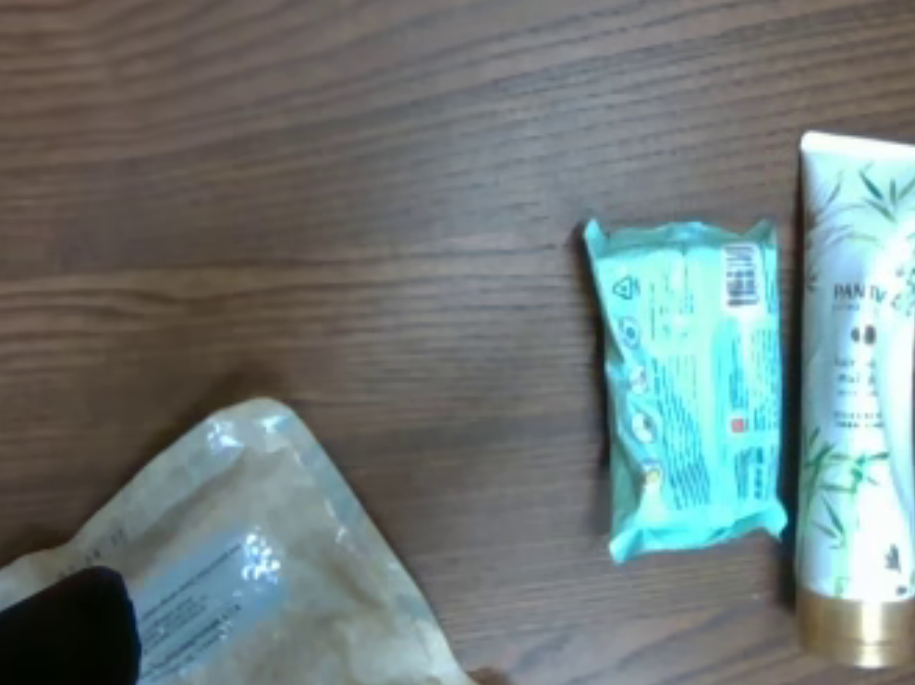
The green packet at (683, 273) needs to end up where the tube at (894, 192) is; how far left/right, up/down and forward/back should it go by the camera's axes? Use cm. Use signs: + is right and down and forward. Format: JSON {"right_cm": 8.6, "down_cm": -3.3, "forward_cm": 1.3}
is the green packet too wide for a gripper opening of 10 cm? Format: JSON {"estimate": false}
